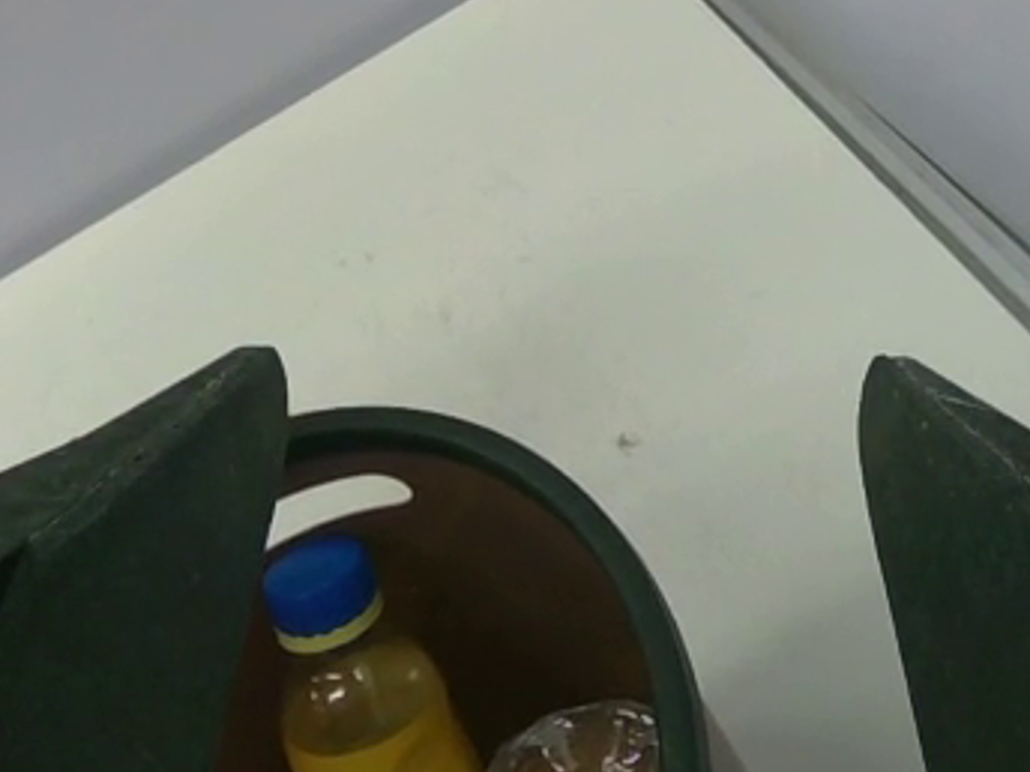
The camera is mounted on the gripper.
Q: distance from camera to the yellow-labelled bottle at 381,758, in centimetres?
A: 32.7 cm.
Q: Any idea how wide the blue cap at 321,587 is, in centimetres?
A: 3.0 cm.
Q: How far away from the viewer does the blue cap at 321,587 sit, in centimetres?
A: 32.5 cm.
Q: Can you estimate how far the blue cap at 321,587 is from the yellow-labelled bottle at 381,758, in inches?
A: 2.0 in.
